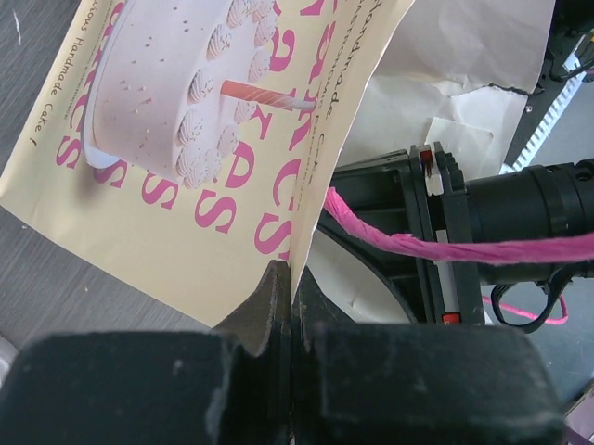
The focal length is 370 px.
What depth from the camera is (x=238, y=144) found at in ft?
0.58

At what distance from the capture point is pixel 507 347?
0.109 feet

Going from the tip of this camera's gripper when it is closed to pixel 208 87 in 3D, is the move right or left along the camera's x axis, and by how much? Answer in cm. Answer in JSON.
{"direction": "left", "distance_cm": 3.9}

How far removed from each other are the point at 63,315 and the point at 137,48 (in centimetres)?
26.0

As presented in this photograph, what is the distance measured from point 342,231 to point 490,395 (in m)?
0.18

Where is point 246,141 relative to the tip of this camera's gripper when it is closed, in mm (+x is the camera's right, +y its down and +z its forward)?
(-21, -58, 26)

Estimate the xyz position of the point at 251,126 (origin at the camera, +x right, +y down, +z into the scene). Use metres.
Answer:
(-0.023, -0.047, 0.176)

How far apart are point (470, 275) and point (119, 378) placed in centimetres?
16.9

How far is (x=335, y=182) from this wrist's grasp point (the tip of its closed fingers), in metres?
0.07

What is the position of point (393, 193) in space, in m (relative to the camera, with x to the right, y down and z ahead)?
(0.049, -0.016, 0.188)

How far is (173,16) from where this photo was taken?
177mm

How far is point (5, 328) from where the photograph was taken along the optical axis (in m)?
0.31

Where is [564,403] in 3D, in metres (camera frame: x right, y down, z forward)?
(0.416, 0.280, 0.563)

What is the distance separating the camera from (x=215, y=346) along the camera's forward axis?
1.30 inches

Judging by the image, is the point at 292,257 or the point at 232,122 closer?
the point at 292,257

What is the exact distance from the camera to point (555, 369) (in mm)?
545

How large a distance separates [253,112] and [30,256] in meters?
0.26

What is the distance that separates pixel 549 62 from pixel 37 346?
0.58m

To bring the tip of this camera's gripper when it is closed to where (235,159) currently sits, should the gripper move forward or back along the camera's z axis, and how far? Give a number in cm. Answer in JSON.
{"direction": "forward", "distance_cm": 2.7}

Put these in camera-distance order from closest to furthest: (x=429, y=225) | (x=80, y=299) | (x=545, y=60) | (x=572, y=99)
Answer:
1. (x=429, y=225)
2. (x=80, y=299)
3. (x=545, y=60)
4. (x=572, y=99)

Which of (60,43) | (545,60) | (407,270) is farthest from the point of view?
(545,60)

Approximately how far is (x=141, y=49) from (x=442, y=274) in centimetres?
18.4

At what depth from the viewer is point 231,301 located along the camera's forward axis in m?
0.17

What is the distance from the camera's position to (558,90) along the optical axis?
0.46 meters

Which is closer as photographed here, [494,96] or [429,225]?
[429,225]

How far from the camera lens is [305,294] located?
0.346 ft
